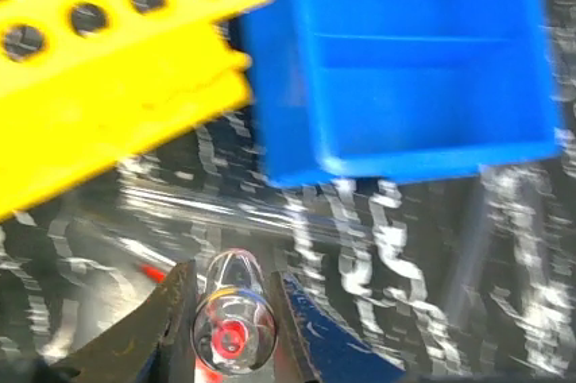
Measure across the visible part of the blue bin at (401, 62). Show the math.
True size ≈ 21.2 cm
Opposite edges: (246, 41), (541, 9)
Size in pixels = √((541 - 246)² + (41 - 9)²) = 297 px
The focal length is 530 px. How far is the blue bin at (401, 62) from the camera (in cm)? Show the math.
Distance = focal length × true size / size in pixels = 530 × 21.2 / 297 = 37.8 cm
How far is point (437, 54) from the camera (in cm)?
39.9
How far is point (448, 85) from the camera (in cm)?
43.7
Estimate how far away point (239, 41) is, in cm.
37.5
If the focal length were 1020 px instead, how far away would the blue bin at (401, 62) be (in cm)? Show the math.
Distance = focal length × true size / size in pixels = 1020 × 21.2 / 297 = 72.8 cm
